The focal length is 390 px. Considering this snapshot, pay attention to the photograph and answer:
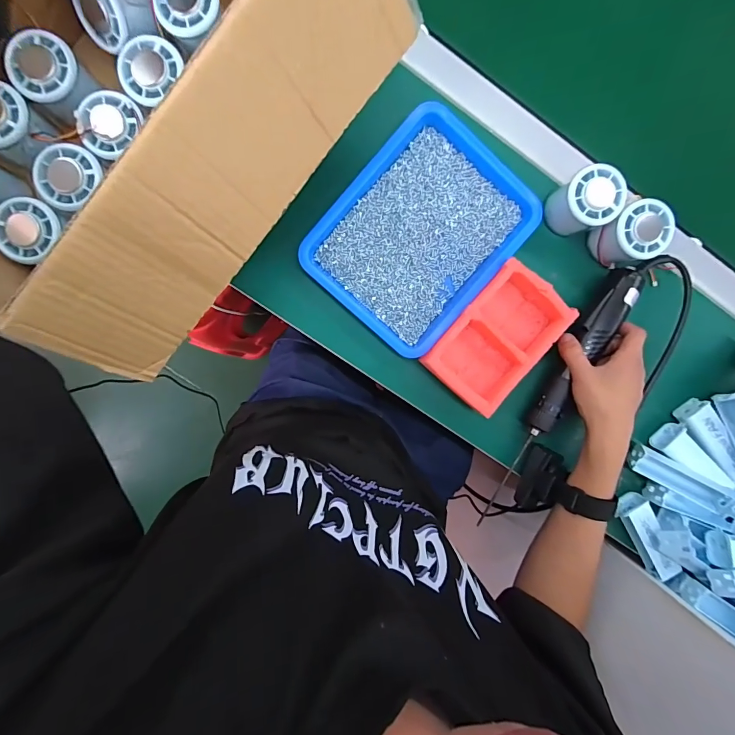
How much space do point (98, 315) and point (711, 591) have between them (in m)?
0.660

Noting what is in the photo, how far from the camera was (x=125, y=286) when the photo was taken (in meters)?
0.283

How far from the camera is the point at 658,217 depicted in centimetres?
38.0

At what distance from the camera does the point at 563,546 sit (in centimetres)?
40.5

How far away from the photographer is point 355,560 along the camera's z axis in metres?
0.315

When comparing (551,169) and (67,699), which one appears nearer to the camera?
(67,699)

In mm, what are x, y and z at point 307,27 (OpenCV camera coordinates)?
(-41, -235, 267)

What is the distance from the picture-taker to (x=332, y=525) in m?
0.343

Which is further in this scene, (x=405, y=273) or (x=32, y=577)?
(x=405, y=273)

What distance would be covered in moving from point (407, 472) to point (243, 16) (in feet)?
1.523

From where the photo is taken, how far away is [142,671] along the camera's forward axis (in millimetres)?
148

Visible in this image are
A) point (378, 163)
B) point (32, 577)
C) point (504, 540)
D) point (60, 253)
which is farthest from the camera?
point (504, 540)

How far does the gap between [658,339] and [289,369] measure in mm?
465

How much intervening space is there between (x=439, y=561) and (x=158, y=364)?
306 millimetres

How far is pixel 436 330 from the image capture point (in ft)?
1.372

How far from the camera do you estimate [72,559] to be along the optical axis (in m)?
0.168

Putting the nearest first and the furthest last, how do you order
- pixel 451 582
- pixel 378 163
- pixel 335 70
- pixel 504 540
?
pixel 335 70 → pixel 451 582 → pixel 378 163 → pixel 504 540

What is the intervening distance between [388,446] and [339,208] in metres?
0.297

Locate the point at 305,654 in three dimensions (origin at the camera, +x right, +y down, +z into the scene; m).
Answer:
(-0.031, 0.142, 0.191)

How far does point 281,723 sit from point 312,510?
16.8cm

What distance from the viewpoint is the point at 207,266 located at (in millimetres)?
306

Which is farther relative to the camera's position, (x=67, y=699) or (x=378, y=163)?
(x=378, y=163)

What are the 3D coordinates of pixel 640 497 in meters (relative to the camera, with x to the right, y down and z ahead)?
(0.324, 0.154, 0.460)
